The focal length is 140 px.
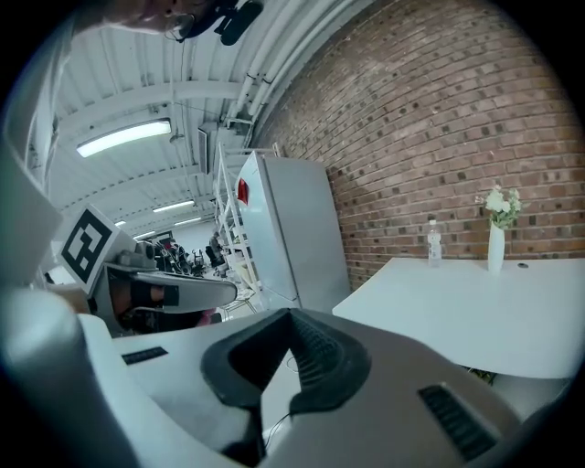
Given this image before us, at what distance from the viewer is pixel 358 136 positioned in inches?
28.47

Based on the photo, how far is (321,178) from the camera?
91.7 centimetres

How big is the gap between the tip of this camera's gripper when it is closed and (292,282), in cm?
66.0

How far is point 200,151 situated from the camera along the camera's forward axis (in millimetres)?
1758

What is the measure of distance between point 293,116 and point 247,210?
1.068m

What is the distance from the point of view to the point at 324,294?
0.883 m

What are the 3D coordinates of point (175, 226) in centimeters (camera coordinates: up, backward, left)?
(43.9, -408.2, 416.2)

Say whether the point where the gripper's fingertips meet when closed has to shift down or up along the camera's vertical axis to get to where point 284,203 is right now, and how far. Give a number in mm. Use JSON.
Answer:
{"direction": "up", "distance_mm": 244}

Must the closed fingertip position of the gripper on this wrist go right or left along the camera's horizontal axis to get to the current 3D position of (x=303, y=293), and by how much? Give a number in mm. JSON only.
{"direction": "right", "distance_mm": 78}

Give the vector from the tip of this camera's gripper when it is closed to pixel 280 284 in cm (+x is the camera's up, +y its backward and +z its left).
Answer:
(-22.3, -69.6, 6.3)

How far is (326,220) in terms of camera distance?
3.022 ft

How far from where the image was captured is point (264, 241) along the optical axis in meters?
0.812

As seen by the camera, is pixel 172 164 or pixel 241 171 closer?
pixel 241 171

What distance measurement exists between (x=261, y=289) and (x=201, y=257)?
4508 mm

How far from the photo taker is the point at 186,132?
1456 millimetres

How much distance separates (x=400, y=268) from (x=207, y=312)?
826mm

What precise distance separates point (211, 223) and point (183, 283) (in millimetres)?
5561

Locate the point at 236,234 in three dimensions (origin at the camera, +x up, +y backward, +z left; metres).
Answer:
(0.047, -1.543, 0.644)

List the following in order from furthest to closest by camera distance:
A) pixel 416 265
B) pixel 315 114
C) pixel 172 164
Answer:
pixel 172 164
pixel 315 114
pixel 416 265

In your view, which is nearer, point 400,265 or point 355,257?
point 400,265

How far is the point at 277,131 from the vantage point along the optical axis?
1364 millimetres

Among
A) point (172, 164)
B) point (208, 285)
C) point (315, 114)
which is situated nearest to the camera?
point (208, 285)

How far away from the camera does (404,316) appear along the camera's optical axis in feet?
1.091

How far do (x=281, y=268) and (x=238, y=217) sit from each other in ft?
2.114

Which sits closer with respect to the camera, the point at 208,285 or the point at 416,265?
the point at 208,285

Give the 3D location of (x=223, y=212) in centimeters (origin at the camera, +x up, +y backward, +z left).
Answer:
(37.0, -184.0, 97.2)

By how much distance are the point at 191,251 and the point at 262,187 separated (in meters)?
5.125
